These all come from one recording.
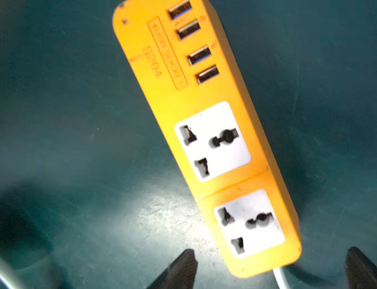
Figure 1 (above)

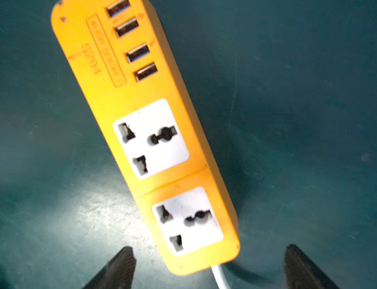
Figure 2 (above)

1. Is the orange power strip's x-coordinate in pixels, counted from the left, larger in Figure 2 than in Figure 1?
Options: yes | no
no
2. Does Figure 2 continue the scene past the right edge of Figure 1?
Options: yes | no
yes
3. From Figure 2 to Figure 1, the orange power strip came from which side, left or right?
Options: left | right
left
